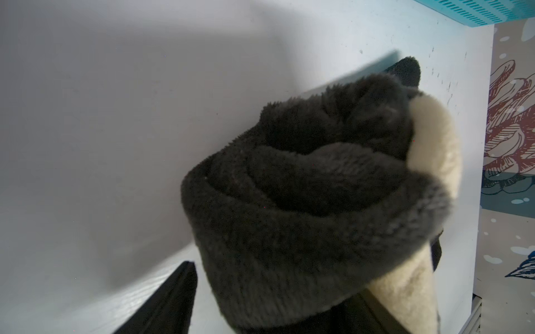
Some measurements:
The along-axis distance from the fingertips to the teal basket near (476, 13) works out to 220 mm.
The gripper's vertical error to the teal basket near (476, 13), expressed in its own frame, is 140 mm up.
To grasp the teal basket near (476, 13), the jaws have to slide right.
